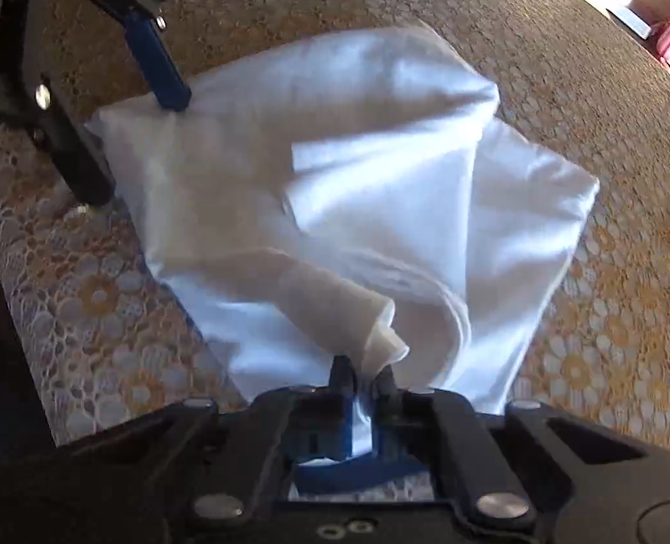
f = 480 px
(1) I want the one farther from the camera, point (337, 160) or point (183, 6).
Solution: Point (183, 6).
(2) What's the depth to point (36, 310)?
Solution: Approx. 18 cm.
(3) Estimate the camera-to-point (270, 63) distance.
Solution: Approx. 23 cm.
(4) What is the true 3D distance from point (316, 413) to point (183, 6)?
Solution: Approx. 32 cm.
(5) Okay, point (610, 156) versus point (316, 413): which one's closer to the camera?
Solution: Point (316, 413).
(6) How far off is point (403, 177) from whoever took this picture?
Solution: Approx. 22 cm.
